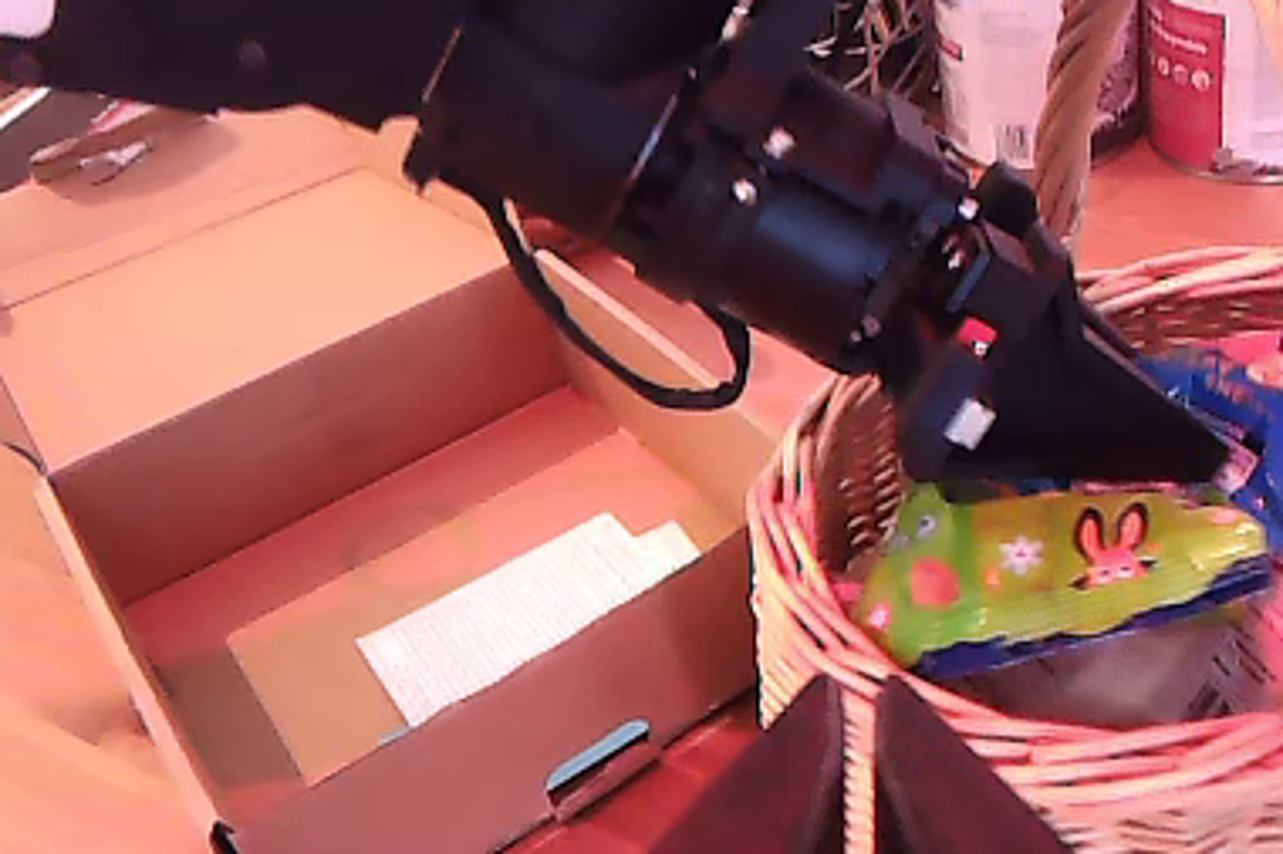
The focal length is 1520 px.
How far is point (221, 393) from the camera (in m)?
0.548
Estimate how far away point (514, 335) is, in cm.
61.5
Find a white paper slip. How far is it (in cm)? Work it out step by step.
Location: (525, 612)
Edges: (382, 685), (680, 527)
Size in pixels = sqrt((680 - 382)^2 + (685 - 527)^2) = 337 px
Actual size: about 11.5 cm
Depth = focal length * actual size / size in pixels = 1520 * 11.5 / 337 = 51.9 cm
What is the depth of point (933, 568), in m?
0.354
